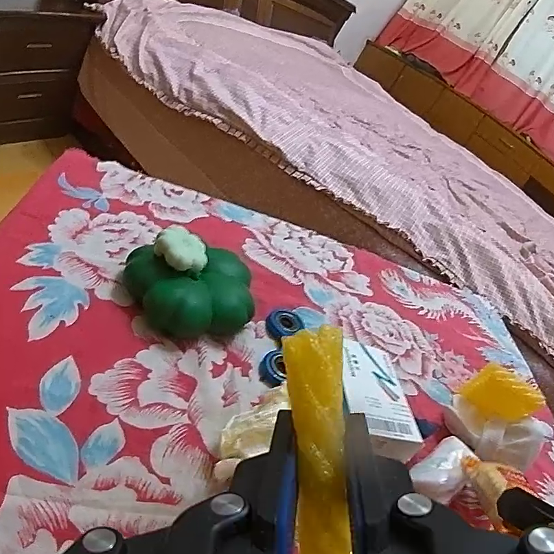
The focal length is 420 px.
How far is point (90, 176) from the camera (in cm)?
33.4
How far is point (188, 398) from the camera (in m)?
0.234
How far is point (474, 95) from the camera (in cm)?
287.3
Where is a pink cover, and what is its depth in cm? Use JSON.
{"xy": [360, 169], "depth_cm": 92.2}
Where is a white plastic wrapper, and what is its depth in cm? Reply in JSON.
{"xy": [436, 476], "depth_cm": 24.2}
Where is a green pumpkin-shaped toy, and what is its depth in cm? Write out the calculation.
Pixel: (189, 287)
Edge pixels: (158, 234), (223, 335)
Span in the image = √((223 − 158)² + (335 − 234)²) = 120 px
True span ≈ 7.9 cm
Distance from the camera = focal length × true span / span in the image = 420 × 7.9 / 120 = 27.6 cm
